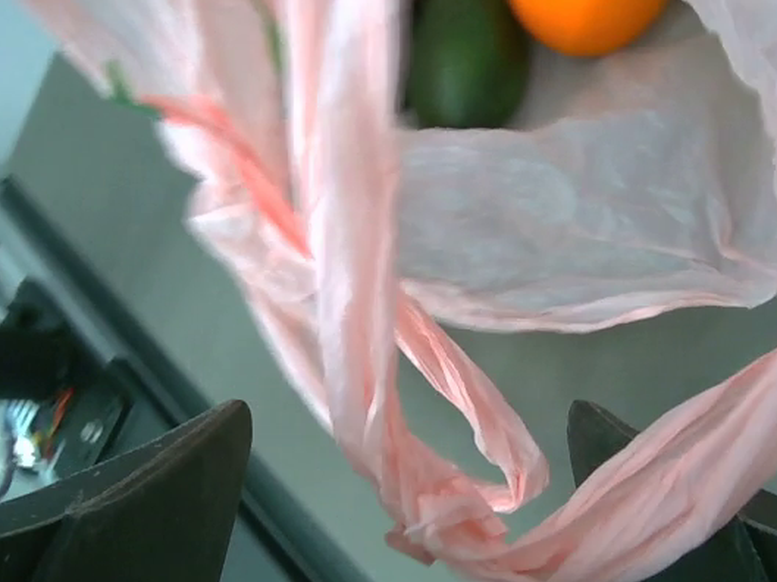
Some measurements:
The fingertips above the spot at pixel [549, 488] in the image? yes
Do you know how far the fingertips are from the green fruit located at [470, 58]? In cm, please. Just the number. 20.2
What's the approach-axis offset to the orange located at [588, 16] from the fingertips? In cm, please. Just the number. 18.0
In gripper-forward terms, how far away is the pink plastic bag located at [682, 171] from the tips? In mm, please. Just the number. 133
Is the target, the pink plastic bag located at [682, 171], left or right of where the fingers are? right
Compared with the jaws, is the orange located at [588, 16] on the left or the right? right
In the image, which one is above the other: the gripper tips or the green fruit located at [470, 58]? the green fruit located at [470, 58]
